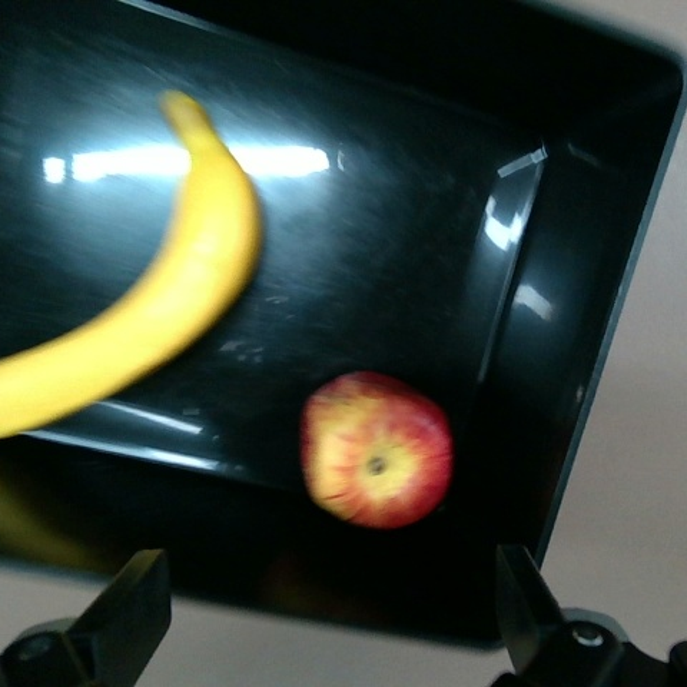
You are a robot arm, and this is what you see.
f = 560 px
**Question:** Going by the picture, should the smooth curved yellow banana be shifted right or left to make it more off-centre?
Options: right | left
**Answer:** left

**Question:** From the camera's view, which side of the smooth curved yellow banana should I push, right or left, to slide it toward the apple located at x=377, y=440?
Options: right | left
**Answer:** left

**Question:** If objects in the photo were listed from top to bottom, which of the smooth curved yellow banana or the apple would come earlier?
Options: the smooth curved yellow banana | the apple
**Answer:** the smooth curved yellow banana

